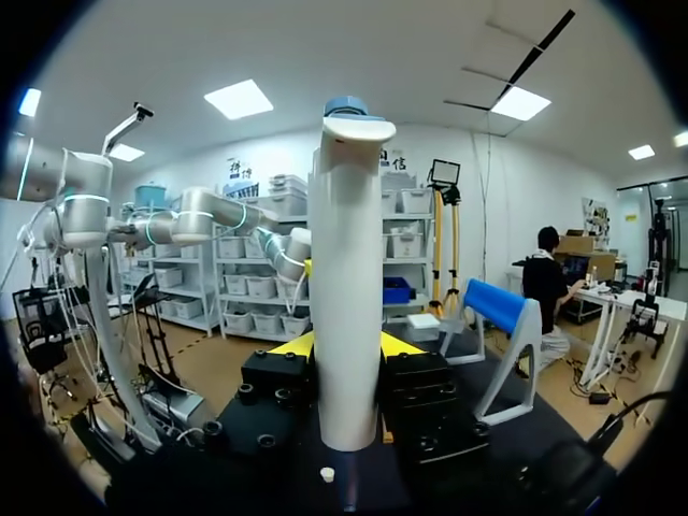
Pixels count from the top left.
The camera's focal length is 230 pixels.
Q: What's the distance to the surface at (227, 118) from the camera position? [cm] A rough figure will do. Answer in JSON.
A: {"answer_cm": 216}
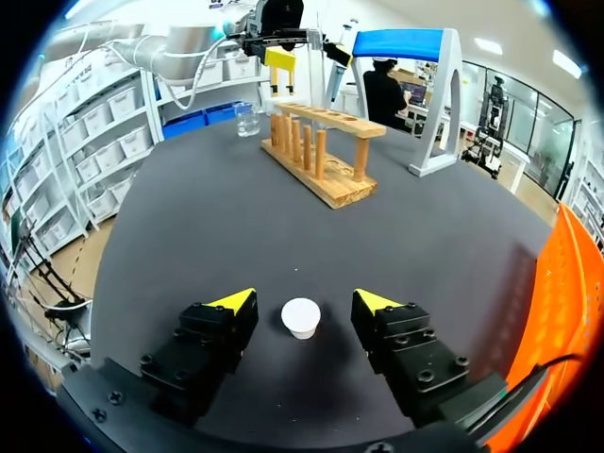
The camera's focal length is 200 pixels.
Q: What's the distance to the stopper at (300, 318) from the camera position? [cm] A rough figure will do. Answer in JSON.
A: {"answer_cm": 10}
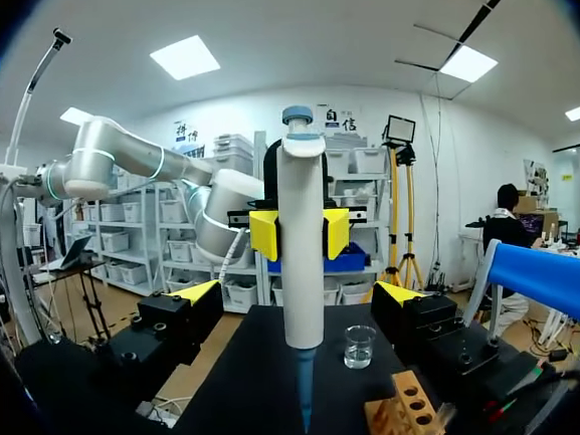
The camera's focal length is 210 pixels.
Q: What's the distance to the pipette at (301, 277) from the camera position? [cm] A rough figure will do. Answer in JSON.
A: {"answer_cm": 11}
